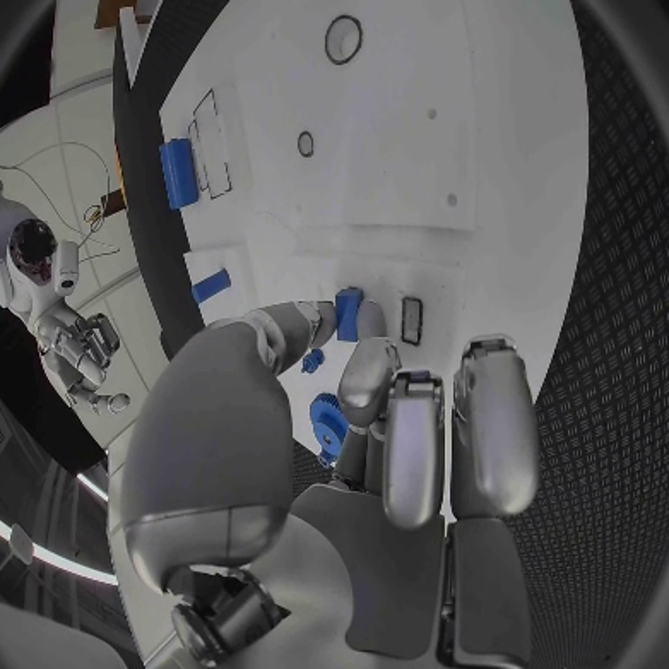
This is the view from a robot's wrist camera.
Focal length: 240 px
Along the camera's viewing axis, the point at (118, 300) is 1149 millimeters out.
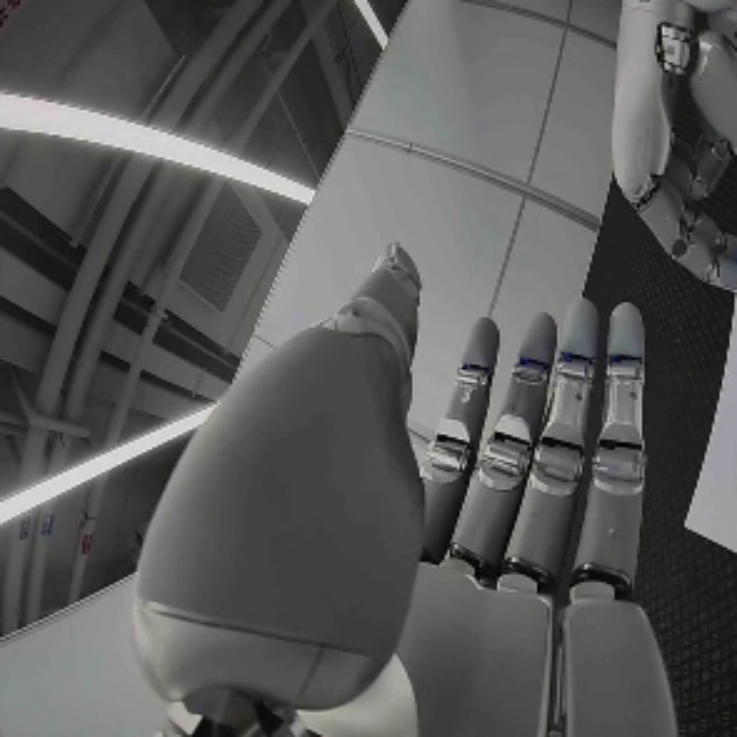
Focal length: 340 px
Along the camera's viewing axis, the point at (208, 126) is 2397 millimeters out.
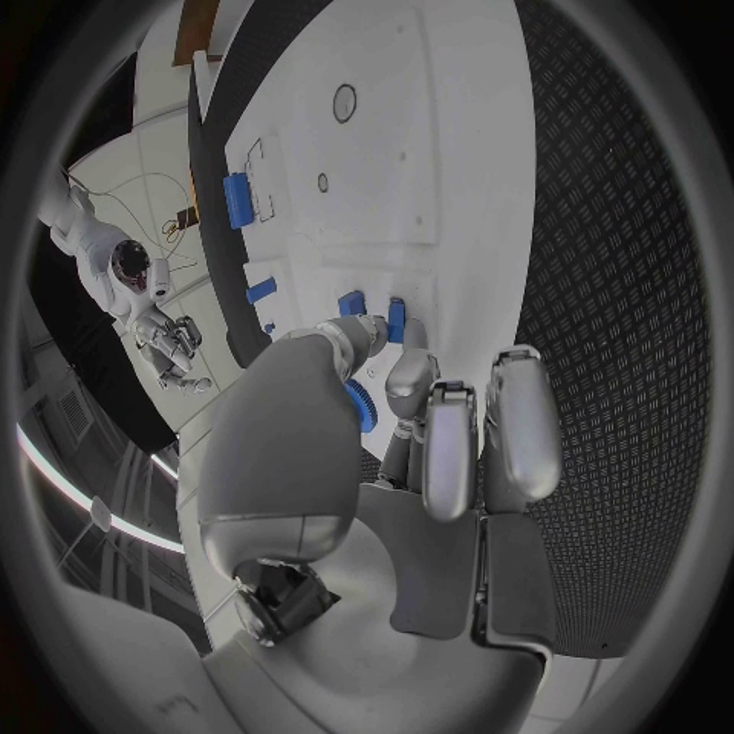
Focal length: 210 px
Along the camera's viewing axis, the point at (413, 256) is 119 millimeters out.
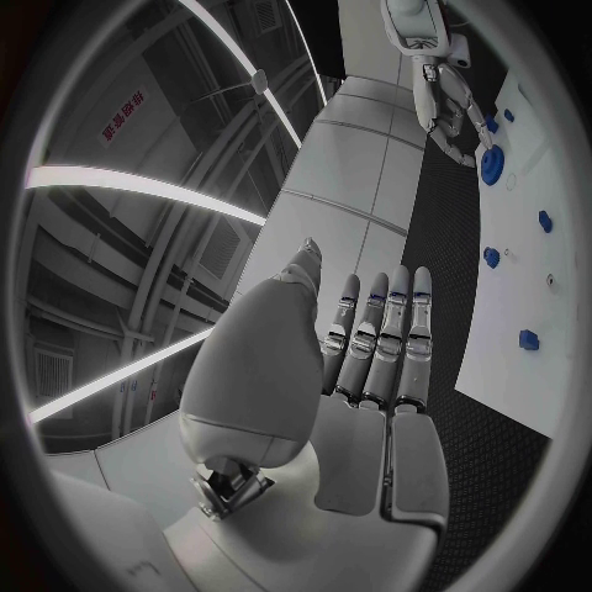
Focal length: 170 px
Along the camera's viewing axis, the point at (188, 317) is 2682 millimeters out.
